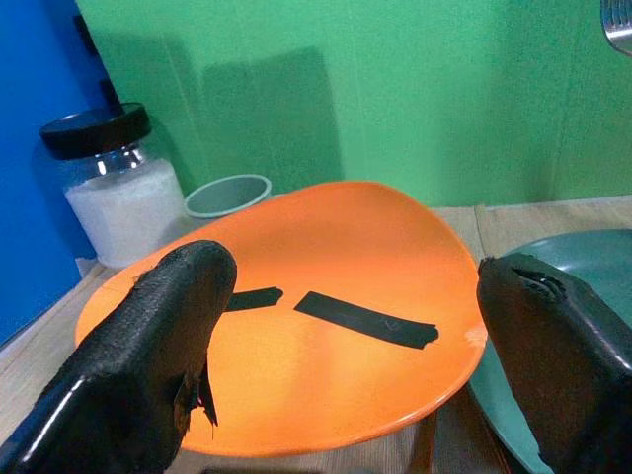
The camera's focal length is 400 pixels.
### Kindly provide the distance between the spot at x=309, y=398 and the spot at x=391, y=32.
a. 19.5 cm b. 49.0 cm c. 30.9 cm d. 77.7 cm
c. 30.9 cm

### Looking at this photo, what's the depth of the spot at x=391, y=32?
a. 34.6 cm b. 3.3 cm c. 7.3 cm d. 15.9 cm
a. 34.6 cm

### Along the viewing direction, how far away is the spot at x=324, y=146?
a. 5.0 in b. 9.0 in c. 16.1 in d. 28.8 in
c. 16.1 in

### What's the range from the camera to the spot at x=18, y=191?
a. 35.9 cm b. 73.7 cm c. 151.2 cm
a. 35.9 cm

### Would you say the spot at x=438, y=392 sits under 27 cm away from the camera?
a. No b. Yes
b. Yes

